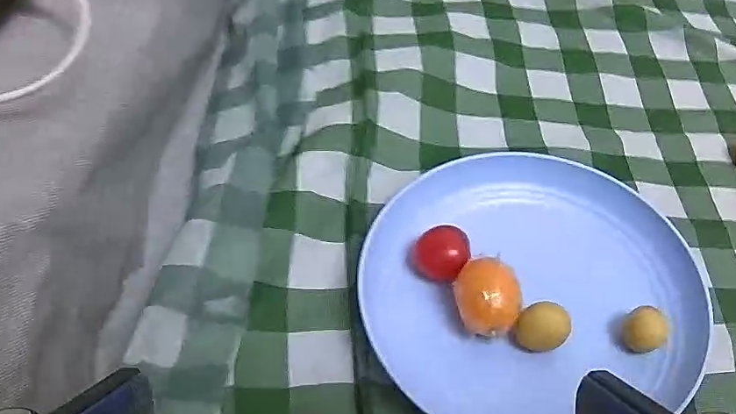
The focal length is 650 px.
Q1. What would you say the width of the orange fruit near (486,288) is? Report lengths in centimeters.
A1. Maybe 3.4 cm.

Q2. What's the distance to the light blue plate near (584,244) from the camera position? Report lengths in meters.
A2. It's about 0.374 m away.

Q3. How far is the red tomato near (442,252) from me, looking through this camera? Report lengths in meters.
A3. That's 0.347 m.

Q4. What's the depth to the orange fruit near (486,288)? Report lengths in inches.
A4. The depth is 12.8 in.

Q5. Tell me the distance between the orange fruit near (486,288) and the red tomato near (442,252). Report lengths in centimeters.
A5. About 3.4 cm apart.

